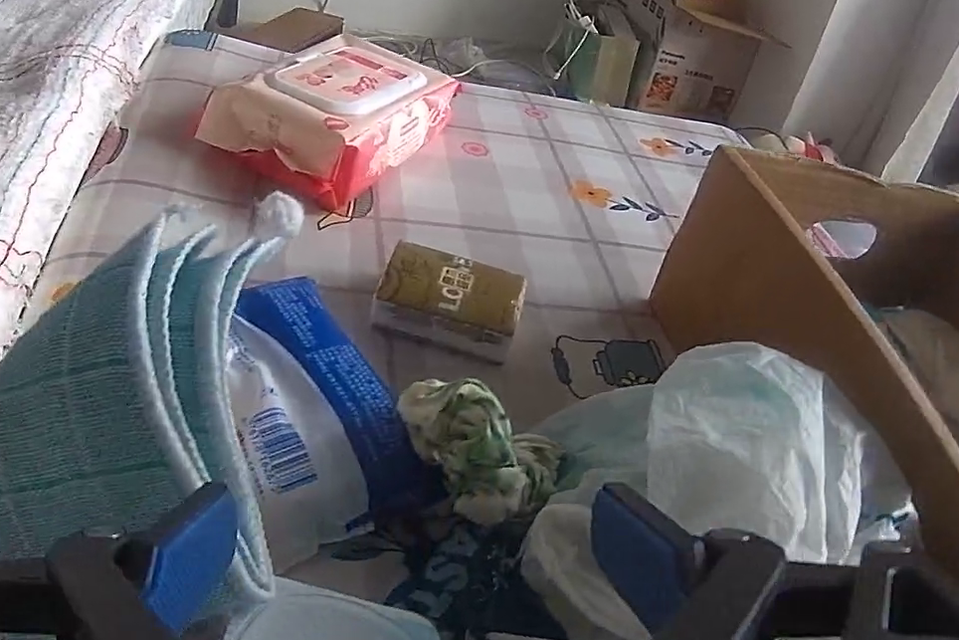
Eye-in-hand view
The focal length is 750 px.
For someone opposite the camera, to bring the green patterned rag closer to the blue-and-white pack at 308,411, should I say move it to your right or left?
=> Right
Leaving out the nearer of the green patterned rag and the olive tissue pack at 448,302 to the camera, is the green patterned rag the one left?
=> No
Using screen coordinates where y increases downward, is the dy needed to move a cursor from the green patterned rag to the olive tissue pack at 448,302 positive or negative?
=> Negative
A gripper starting at the camera moves straight at a fixed speed. Which of the olive tissue pack at 448,302 or the green patterned rag takes less time to reach?
=> The green patterned rag
If x increases rightward in the image, is the image x of the blue-and-white pack at 308,411 minus the image x of the green patterned rag negative or positive?
=> Negative
